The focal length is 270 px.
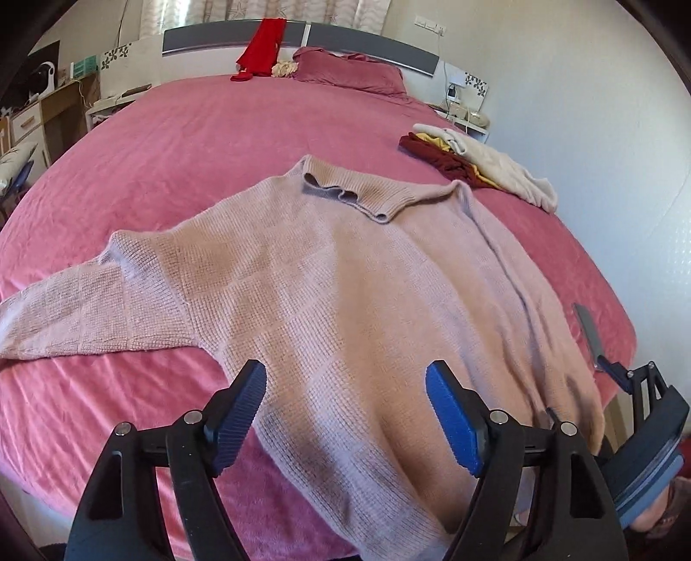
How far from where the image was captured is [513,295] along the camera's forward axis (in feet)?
1.047

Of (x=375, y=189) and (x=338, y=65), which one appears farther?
(x=338, y=65)

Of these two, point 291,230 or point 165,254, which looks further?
point 291,230

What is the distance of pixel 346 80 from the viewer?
117.3cm

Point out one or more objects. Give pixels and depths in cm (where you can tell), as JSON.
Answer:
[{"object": "red garment", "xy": [261, 47]}, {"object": "headboard", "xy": [367, 41]}, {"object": "pink bed", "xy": [194, 129], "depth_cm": 45.2}, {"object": "pink sweater", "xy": [345, 281], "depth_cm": 26.6}]

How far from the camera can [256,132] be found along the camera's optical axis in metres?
0.471

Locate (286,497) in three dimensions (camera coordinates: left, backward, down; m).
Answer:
(0.041, -0.141, 0.144)

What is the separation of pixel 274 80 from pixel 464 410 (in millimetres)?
1544

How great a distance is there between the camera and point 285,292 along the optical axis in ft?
0.801

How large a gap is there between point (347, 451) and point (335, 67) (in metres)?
1.766

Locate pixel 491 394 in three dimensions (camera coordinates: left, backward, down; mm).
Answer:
(-144, -218, 101)

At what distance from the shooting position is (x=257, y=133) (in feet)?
1.521

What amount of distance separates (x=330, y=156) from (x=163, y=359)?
1.397 ft

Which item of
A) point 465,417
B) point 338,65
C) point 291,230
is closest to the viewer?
point 465,417

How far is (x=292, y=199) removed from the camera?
12.99 inches

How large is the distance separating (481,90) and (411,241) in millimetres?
2252

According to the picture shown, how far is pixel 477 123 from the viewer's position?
1.600 meters

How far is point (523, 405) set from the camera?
21.6 centimetres
